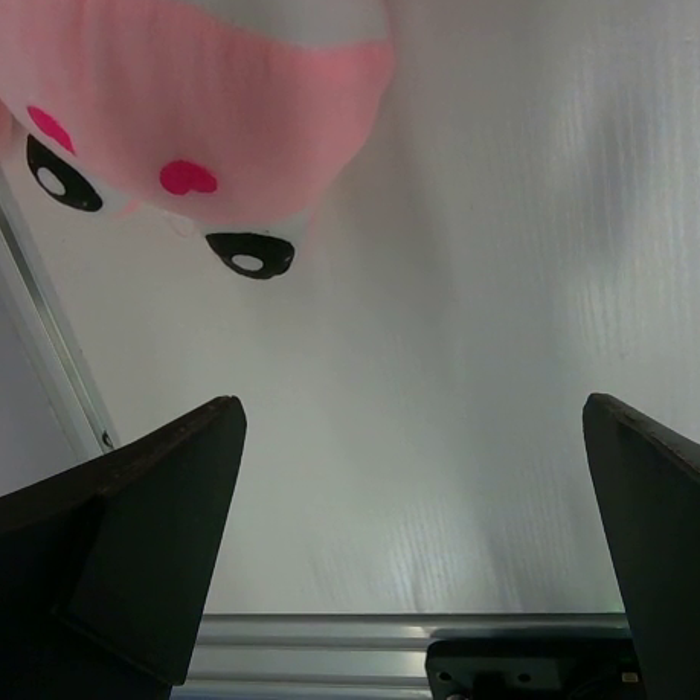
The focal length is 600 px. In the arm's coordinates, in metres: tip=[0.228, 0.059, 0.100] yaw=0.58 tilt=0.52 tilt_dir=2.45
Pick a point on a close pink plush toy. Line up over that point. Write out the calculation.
Close pink plush toy: at (211, 90)
Where the gripper would land: (450, 303)
Offset right in the picture ≈ -0.047 m
Offset up in the picture ≈ 0.075 m
Picture right, in the arm's axes = (cos(yaw), sin(yaw)) = (cos(0.58), sin(0.58)) = (0.836, 0.548)
Picture up, in the arm's axes = (-sin(yaw), cos(yaw)) = (-0.548, 0.836)
Move = offset right × picture right + offset up × picture up = -0.047 × (0.836, 0.548) + 0.075 × (-0.548, 0.836) = (-0.080, 0.037) m
New position = tip + move = (0.228, 0.059) + (-0.080, 0.037) = (0.148, 0.096) m
Length of the move = √((-0.080)² + 0.037²) = 0.088 m
Lined up before the move (within 0.02 m)? 0.088 ≥ 0.02, so no
